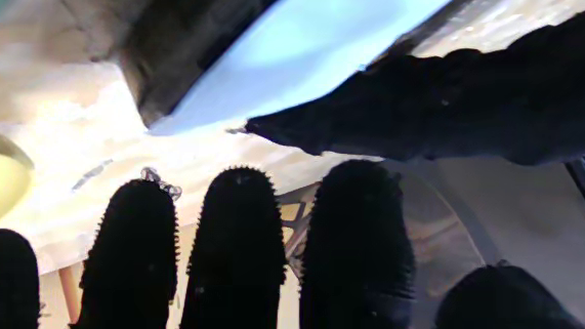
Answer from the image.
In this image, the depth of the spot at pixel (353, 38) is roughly 14.0 cm.
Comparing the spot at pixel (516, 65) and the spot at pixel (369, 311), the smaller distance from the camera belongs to the spot at pixel (369, 311).
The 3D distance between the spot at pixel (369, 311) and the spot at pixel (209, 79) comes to 6.0 cm.
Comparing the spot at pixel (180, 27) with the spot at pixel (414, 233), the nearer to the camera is the spot at pixel (180, 27).
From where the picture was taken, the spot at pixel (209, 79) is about 12.4 cm away.
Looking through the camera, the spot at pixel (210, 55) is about 11.7 cm away.
